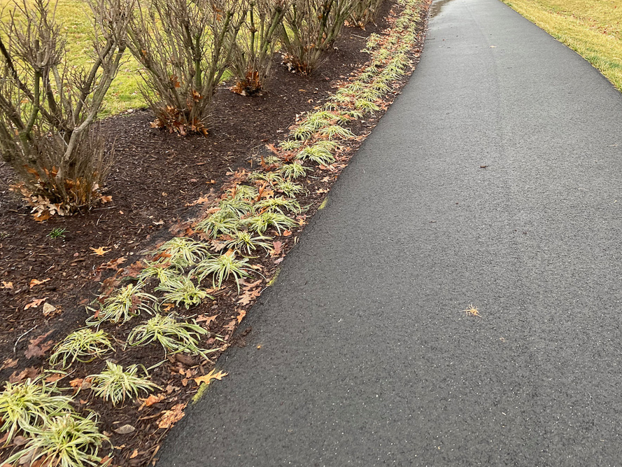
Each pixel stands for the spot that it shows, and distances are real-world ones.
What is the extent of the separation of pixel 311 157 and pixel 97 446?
13.7 feet

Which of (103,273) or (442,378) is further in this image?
(103,273)

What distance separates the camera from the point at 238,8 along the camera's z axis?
249 inches

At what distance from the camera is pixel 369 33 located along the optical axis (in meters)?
12.9

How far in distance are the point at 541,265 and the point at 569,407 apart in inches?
54.9

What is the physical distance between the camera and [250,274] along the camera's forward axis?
12.5 ft

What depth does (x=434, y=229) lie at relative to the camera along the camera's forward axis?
4201 mm

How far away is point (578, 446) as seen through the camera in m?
2.28

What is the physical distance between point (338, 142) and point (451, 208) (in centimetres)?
239

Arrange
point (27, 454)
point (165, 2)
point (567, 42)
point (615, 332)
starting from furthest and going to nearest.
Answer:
point (567, 42) → point (165, 2) → point (615, 332) → point (27, 454)

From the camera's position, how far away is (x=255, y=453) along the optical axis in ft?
7.83

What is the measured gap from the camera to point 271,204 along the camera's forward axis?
470 cm

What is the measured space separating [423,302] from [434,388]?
31.5 inches

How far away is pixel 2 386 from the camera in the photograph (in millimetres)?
2740

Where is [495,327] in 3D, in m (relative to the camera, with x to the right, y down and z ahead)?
(1.30, 0.66, 3.05)

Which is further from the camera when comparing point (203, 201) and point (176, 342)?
point (203, 201)

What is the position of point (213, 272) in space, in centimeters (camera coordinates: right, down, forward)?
(-85, 34, 376)

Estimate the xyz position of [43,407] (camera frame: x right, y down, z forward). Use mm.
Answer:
(-1608, 1042, 2577)

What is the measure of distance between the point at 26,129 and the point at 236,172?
2.29 m

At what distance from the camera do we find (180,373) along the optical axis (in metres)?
2.89

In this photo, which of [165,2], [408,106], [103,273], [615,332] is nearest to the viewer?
[615,332]

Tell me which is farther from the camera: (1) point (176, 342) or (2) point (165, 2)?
(2) point (165, 2)

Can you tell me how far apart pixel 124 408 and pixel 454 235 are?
3065mm
